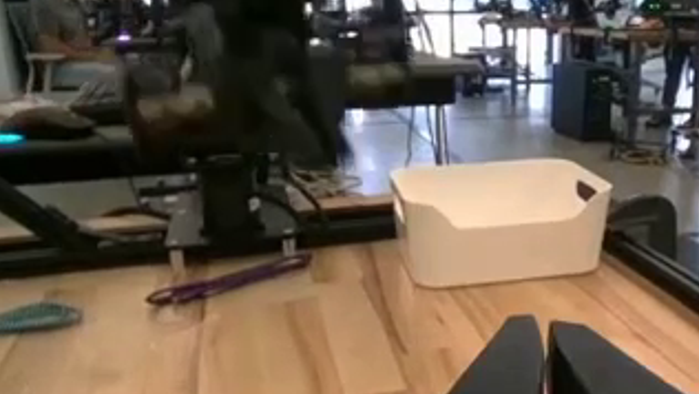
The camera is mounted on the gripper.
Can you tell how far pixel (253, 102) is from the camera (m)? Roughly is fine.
approximately 0.45 metres
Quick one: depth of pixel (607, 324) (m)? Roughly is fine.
approximately 0.55 metres
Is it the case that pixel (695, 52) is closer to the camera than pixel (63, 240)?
no
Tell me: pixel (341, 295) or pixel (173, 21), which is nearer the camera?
pixel (173, 21)
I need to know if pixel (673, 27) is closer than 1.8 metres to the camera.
no
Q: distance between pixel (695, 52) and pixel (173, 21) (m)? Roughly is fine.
approximately 4.39 metres
